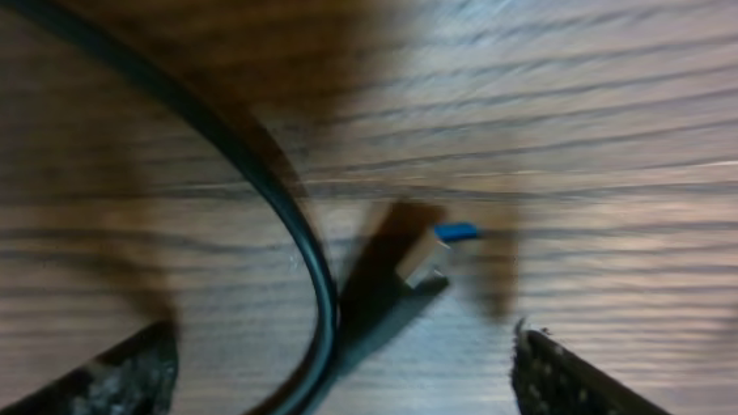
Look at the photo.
Q: How far is the point at (543, 51) from where the picture was taken? In centimeters, please. Return JSON.
A: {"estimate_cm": 7.4}
Q: Tell me if the point at (567, 183) is nearer to the camera than 4 centimeters. Return JSON.
A: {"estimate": false}
Q: what is distance of the point at (411, 101) to the camera
In centimeters, please. Return JSON.
A: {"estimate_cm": 7.6}
Q: 20 centimeters: is the point at (18, 344) farther than that from the camera? Return JSON.
A: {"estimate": false}
Q: If you measured straight from the point at (543, 51) to the point at (479, 280) with a ruler, what would you get? In centimeters, please. Return JSON.
A: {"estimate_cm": 5.1}
